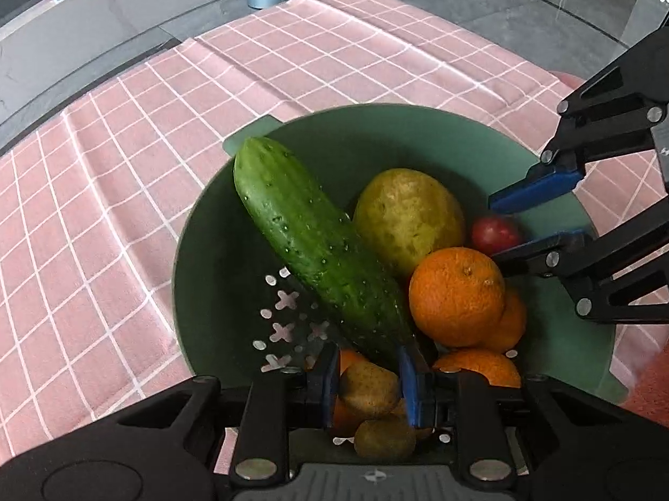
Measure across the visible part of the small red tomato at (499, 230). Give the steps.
Physical size ≈ 2.7 cm
Edge pixels: (471, 242), (519, 223)
Size in the image = √((519 - 471)² + (242 - 223)²) = 52 px
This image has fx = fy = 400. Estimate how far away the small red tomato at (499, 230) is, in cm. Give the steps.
Distance from the camera = focal length × physical size / size in the image = 400 × 2.7 / 52 = 20.8 cm
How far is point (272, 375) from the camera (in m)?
0.108
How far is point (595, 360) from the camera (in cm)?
14.6
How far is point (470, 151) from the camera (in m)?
0.217
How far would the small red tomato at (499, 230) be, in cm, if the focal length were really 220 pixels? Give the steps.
Distance from the camera = focal length × physical size / size in the image = 220 × 2.7 / 52 = 11.4 cm
